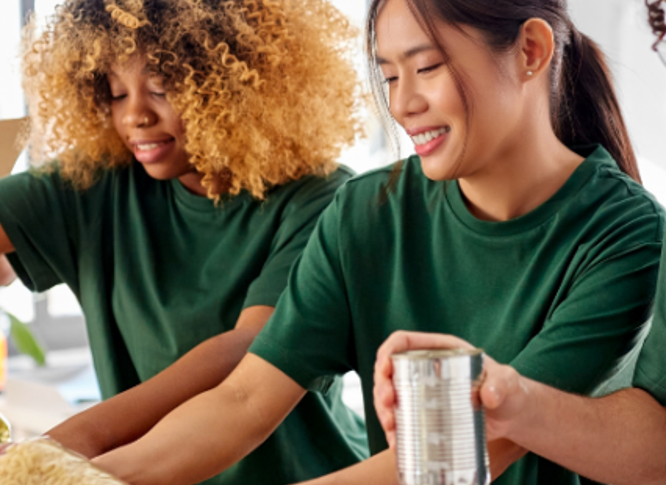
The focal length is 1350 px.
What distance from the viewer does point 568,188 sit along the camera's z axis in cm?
169

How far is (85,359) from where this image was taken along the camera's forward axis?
445 cm

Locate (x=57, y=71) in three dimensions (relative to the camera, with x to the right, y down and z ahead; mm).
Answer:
(-442, -275, 2171)

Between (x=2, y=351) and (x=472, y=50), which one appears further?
(x=2, y=351)

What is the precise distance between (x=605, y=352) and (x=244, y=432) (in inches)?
19.0

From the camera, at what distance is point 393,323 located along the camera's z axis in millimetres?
1776

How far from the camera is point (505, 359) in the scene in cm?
167

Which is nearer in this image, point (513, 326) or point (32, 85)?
point (513, 326)

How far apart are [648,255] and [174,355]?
31.4 inches

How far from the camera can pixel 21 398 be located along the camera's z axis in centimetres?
374

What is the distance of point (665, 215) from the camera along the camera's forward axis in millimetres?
1633

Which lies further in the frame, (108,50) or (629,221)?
(108,50)

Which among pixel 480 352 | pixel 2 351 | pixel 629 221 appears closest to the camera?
pixel 480 352

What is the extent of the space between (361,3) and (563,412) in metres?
3.83

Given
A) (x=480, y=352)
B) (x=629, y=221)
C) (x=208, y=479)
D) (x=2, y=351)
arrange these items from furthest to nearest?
(x=2, y=351)
(x=208, y=479)
(x=629, y=221)
(x=480, y=352)

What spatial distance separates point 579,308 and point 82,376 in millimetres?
2955

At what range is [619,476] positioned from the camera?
4.84 ft

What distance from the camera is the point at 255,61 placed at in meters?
2.10

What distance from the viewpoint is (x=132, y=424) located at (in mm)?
1936

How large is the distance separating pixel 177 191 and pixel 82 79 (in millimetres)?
231

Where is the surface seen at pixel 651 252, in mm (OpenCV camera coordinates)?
(385, 12, 1633)

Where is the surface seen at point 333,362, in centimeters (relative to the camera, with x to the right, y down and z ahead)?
(0, 16, 179)

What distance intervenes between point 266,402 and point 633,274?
0.50 metres
